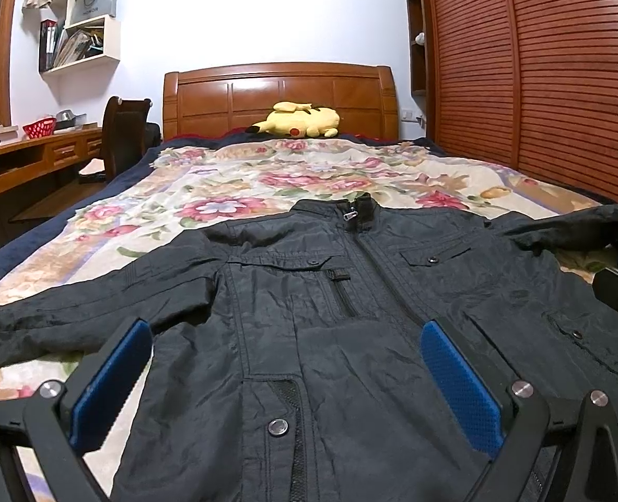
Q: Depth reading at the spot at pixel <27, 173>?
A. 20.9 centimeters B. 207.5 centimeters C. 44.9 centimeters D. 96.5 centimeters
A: D
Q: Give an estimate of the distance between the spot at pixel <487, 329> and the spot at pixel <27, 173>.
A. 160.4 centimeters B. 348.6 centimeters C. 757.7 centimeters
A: A
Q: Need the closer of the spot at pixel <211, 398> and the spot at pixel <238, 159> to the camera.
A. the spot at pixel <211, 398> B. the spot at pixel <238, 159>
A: A
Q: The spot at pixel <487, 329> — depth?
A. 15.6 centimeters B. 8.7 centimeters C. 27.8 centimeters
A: C
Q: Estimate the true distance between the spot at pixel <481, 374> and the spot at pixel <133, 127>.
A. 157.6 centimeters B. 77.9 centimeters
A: A
